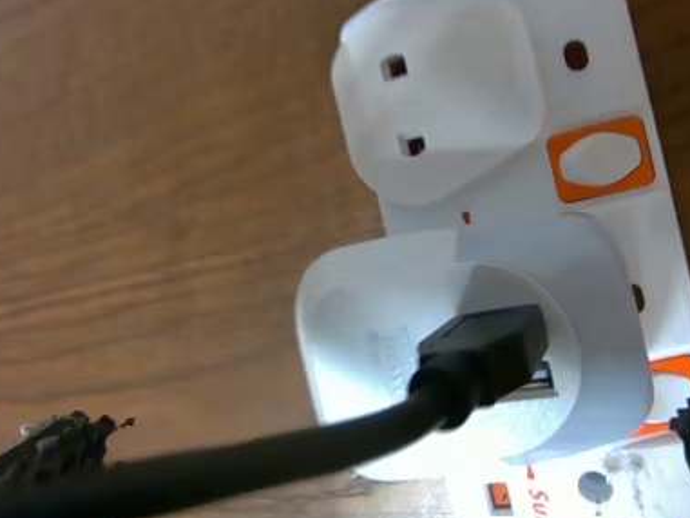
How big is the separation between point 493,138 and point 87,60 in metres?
0.157

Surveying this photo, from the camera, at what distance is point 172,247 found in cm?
20.8

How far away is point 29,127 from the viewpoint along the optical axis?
0.229 meters

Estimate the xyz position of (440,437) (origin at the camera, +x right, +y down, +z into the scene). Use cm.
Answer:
(1.9, 3.5, 11.6)

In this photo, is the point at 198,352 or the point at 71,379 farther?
the point at 71,379

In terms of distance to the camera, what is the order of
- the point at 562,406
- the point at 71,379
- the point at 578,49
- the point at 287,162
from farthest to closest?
the point at 71,379 → the point at 287,162 → the point at 578,49 → the point at 562,406

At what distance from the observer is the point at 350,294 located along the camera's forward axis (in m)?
0.119

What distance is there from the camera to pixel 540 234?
0.106 meters

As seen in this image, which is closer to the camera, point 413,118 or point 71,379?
point 413,118

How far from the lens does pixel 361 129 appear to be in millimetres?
142

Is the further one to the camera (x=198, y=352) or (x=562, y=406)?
(x=198, y=352)

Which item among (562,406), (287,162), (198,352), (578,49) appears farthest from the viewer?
(198,352)

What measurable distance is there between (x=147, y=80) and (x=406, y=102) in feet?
0.356

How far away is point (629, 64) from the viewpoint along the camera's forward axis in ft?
0.406

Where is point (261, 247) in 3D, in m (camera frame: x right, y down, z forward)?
(-0.027, -0.004, 0.194)

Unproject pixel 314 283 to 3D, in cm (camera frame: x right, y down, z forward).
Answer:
(-0.6, 0.5, 12.6)

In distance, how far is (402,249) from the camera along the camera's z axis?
11.5cm

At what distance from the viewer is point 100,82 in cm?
21.2

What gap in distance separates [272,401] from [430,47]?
0.410ft

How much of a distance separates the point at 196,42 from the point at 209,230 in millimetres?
63

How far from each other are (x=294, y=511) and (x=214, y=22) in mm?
164

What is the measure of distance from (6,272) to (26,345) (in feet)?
0.100

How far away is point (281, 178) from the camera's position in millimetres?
187
